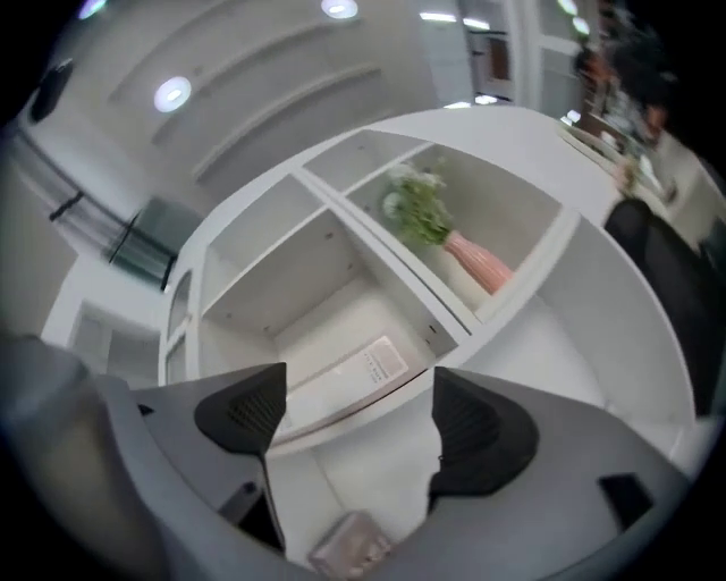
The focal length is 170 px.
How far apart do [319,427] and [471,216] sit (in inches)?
20.22

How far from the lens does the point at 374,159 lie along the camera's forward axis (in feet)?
1.840

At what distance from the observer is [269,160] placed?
118.94 inches

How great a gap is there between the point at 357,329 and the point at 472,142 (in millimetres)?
1075

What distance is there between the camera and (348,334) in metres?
0.454

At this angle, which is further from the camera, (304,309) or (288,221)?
(288,221)

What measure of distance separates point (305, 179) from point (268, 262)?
0.253 meters

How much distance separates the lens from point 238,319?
0.390m

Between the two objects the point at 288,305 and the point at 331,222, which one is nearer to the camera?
the point at 331,222

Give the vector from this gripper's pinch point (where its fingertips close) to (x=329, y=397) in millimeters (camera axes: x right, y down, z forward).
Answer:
(-28, 64, 55)

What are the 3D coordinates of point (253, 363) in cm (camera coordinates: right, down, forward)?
(-28.4, 20.0, 38.3)

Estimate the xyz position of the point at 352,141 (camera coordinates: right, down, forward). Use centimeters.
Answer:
(-3.4, -50.5, 48.6)

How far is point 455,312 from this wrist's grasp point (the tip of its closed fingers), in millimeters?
127

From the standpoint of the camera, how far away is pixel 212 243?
1.601ft

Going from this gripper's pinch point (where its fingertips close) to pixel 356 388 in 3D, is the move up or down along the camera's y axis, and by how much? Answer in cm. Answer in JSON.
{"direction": "down", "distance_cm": 5.0}

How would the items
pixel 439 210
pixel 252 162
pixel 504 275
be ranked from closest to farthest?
1. pixel 504 275
2. pixel 439 210
3. pixel 252 162

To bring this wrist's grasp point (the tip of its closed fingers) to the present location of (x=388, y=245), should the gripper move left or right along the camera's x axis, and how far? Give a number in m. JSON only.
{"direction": "right", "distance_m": 0.044}

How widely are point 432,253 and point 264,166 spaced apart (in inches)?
171.41

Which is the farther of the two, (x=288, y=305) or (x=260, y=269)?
(x=288, y=305)

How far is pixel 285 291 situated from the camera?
1.356 feet

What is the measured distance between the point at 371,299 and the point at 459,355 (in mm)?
335

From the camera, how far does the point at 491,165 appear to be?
0.777ft

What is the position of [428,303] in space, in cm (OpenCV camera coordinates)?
(7.4, 1.8, 18.4)

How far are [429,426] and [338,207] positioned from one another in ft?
1.648

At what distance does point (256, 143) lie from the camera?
8.247 ft

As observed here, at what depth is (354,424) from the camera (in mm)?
149

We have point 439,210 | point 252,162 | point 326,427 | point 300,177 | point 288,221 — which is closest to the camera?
point 326,427
